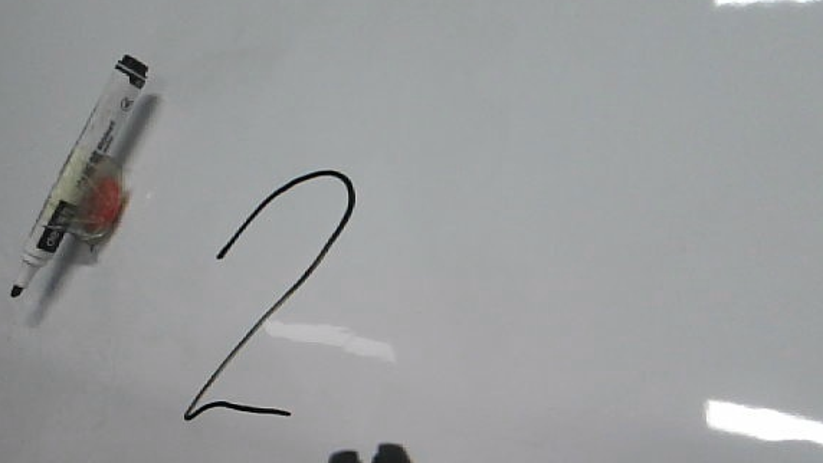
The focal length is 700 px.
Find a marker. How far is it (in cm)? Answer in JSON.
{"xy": [128, 76], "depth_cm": 35.7}
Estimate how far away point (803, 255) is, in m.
0.224
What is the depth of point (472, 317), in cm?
27.6
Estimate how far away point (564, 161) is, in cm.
27.2
